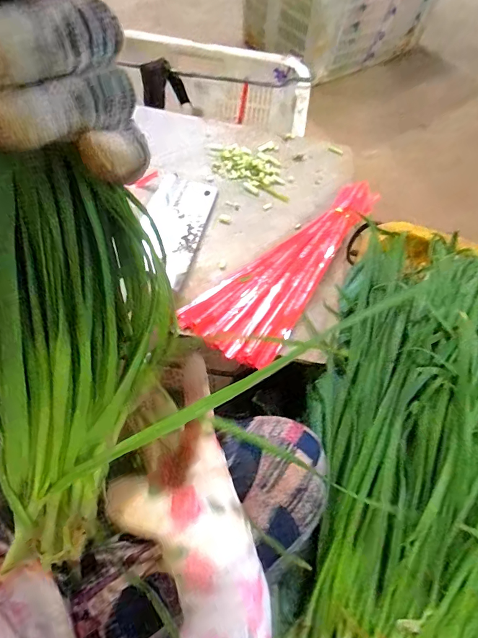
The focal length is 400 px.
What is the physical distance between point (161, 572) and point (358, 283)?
390 mm

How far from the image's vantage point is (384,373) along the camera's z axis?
1.461 feet

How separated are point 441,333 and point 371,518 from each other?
0.687 ft

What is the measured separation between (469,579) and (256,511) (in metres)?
0.211

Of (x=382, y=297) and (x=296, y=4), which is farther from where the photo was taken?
(x=296, y=4)

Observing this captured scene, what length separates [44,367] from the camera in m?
0.198

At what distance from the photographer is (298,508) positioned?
0.337 metres

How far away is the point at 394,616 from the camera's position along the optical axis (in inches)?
13.70

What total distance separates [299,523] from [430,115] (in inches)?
61.65

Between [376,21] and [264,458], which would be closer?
[264,458]

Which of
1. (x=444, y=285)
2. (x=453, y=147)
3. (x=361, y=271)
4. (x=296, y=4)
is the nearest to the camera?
(x=444, y=285)

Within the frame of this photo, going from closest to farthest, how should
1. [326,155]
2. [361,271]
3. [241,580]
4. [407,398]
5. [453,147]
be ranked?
[241,580] < [407,398] < [361,271] < [326,155] < [453,147]

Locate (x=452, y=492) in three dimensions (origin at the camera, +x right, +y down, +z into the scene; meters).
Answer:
(0.202, 0.164, 0.383)

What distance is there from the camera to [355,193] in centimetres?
61.1

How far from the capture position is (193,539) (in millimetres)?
228

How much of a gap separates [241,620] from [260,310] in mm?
323

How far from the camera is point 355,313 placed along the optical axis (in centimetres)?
50.9

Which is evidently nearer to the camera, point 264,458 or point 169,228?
point 264,458

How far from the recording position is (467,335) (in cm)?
43.3

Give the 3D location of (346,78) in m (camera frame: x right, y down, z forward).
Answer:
(0.392, -0.875, 1.477)

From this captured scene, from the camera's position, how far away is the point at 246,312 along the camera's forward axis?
19.62 inches

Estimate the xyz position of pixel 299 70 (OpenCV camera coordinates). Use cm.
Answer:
(12.6, -51.5, 83.9)

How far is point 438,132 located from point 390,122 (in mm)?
172
